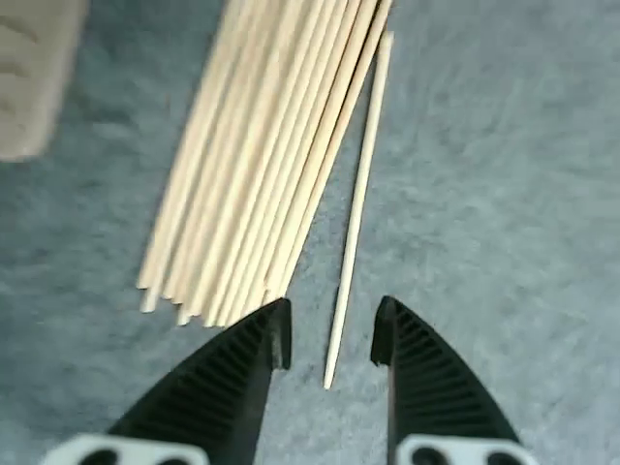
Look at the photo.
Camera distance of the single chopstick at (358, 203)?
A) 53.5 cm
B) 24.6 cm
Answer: B
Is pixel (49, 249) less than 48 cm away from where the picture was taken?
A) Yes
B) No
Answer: A
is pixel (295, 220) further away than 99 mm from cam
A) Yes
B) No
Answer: A
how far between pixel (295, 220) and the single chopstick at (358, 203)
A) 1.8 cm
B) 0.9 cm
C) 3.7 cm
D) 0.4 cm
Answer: C
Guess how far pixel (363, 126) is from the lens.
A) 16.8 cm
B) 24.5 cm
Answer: B
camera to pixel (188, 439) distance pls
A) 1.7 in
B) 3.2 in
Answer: B
